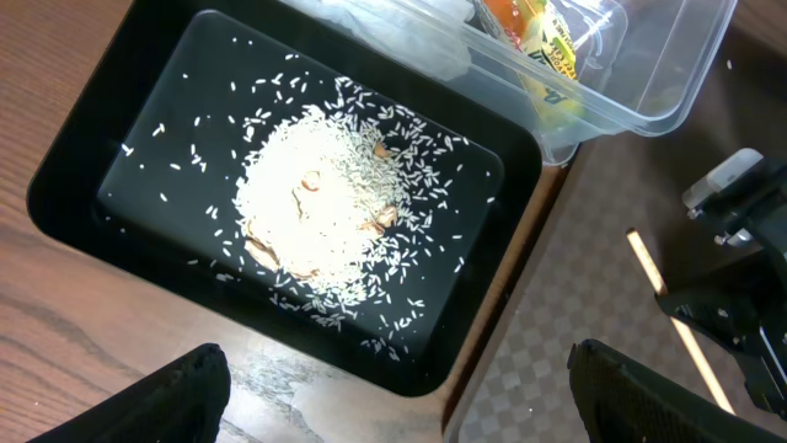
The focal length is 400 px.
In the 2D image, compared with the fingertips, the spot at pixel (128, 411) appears lower.
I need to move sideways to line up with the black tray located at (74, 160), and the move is 20 cm left.
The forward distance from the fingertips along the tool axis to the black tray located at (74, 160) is 16 cm.
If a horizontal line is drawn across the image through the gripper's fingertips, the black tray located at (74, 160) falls above it.
